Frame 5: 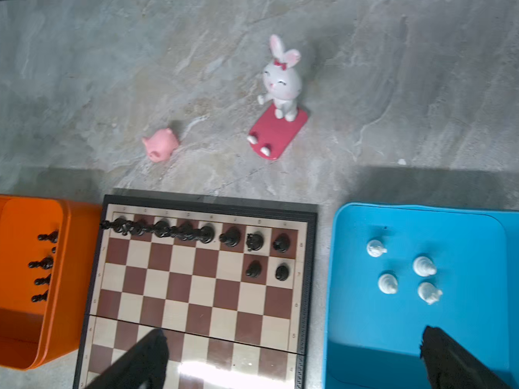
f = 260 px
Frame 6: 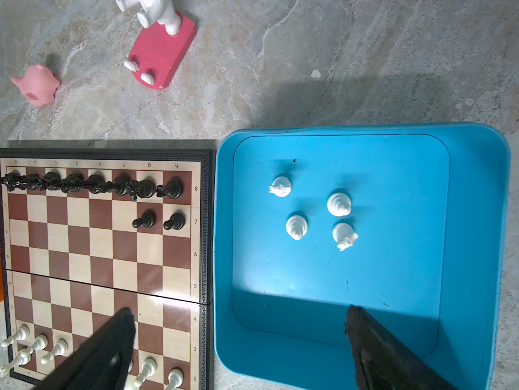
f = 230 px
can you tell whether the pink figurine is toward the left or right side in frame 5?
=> left
